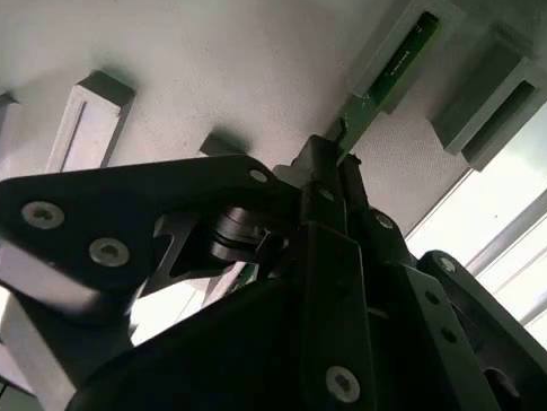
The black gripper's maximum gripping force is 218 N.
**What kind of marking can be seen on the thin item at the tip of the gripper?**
It has a small line of pale, text-like marking on its dark part.

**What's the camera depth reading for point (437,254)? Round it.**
Around 12 cm.

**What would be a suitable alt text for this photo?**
A black robotic gripper reaches over a pale surface with grey slotted blocks on it.

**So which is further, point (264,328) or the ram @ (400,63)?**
The ram @ (400,63).

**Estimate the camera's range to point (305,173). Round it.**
Around 14 cm.

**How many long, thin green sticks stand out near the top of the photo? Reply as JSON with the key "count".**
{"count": 1}

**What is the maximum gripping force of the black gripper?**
The black gripper's maximum gripping force is 218 N.

